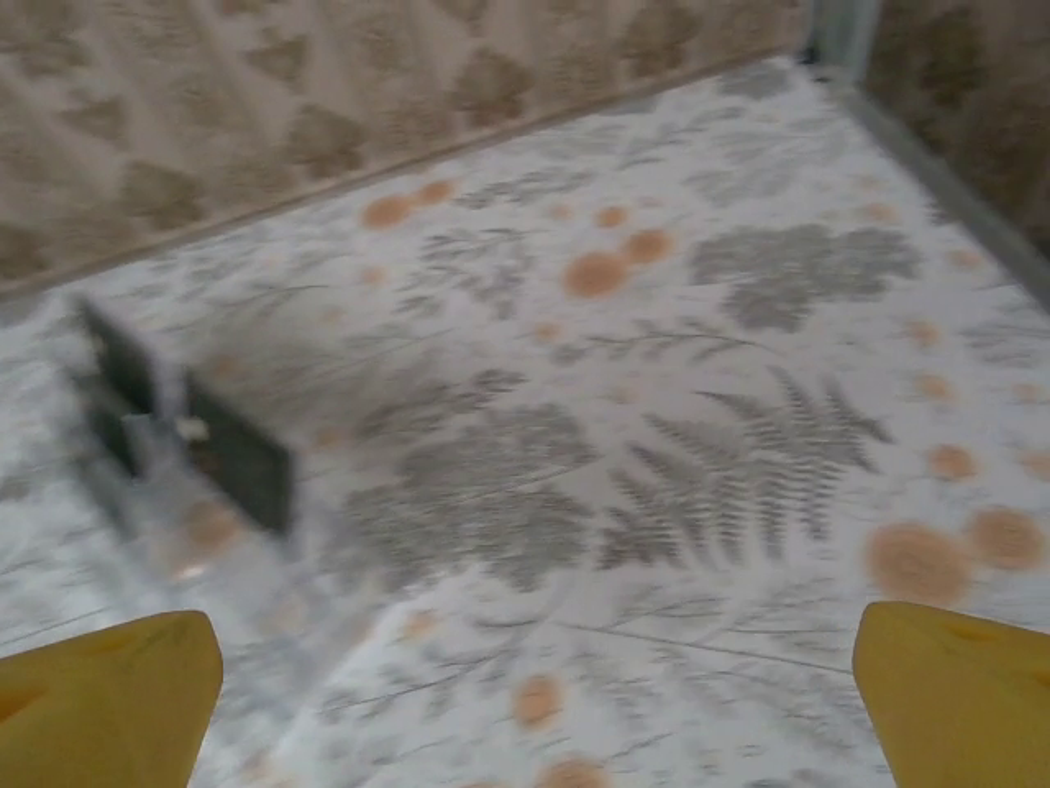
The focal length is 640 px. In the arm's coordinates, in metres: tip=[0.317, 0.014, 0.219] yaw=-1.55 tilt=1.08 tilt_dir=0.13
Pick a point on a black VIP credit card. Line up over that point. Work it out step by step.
Black VIP credit card: pixel (235, 452)
Going straight down, the gripper lands at: (639, 777)
Error right in the picture ≈ -0.139 m
Error up in the picture ≈ 0.107 m
Picture right, in the arm's axes = (cos(yaw), sin(yaw)) = (cos(-1.55), sin(-1.55)) = (0.021, -1.000)
Picture up, in the arm's axes = (-sin(yaw), cos(yaw)) = (1.000, 0.021)
Move = error right * picture right + error up * picture up = -0.139 * (0.021, -1.000) + 0.107 * (1.000, 0.021) = (0.104, 0.141) m
New position = tip + move = (0.317, 0.014) + (0.104, 0.141) = (0.421, 0.155) m
Distance to move = sqrt(0.104^2 + 0.141^2) = 0.175 m
Already lined up (within 0.02 m)? 0.175 >= 0.02, so no
